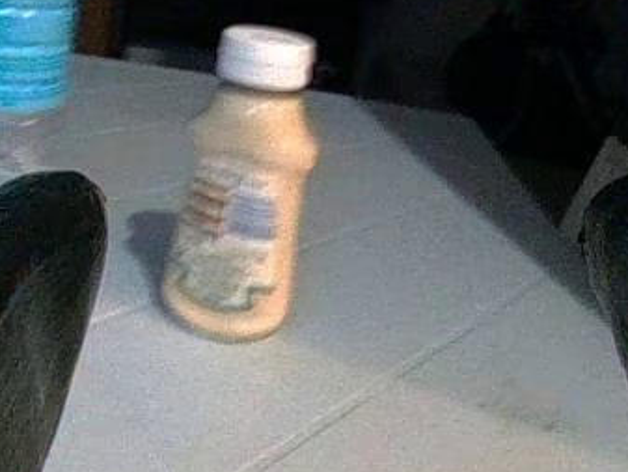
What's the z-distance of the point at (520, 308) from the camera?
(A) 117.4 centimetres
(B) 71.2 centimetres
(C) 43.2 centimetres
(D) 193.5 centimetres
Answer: (C)
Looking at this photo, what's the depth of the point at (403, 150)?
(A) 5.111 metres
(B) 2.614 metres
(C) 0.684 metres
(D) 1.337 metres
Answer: (C)
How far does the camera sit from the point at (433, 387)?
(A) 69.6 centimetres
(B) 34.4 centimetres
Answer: (B)
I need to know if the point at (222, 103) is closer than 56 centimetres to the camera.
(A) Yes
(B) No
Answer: (A)
